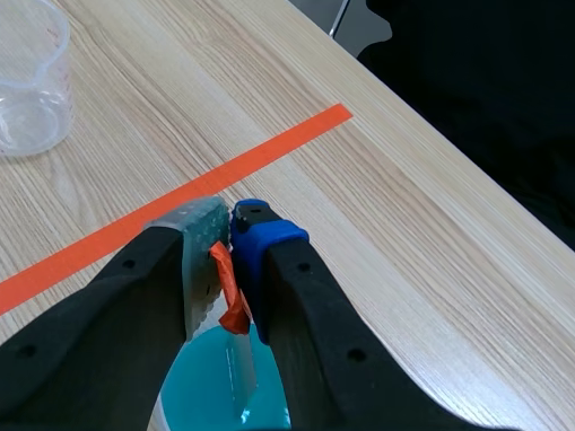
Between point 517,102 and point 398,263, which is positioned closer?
point 398,263

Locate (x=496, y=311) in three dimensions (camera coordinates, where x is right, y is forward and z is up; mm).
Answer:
(161, 346, -74)

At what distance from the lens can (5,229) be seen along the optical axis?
291 mm

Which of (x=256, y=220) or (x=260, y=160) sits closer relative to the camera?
(x=256, y=220)

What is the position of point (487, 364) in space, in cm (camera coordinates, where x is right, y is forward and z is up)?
(14.3, 32.2, -10.7)

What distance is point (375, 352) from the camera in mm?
68

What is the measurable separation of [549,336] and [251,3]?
0.424 meters

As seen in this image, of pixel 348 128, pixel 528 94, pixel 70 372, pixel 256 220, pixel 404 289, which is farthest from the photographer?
pixel 528 94

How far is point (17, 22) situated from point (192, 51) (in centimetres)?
15.6

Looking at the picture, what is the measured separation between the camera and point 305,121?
0.404 metres

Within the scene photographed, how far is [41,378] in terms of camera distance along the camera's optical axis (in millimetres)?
58

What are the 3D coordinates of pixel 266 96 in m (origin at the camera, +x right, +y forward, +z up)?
(-0.020, 0.408, 0.111)

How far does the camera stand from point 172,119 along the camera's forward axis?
37.1 cm

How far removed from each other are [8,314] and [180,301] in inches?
8.82

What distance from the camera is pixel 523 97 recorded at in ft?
1.777

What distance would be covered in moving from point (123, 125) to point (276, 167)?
0.130 metres

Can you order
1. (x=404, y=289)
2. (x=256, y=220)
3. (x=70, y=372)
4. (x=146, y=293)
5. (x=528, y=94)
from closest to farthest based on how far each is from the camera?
(x=70, y=372) → (x=146, y=293) → (x=256, y=220) → (x=404, y=289) → (x=528, y=94)

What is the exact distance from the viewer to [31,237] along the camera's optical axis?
0.293 m

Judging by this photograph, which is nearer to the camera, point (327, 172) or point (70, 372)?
point (70, 372)

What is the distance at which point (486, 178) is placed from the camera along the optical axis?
0.417m

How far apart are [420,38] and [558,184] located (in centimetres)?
26.5

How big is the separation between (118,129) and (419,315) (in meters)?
0.277

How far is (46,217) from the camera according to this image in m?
0.303
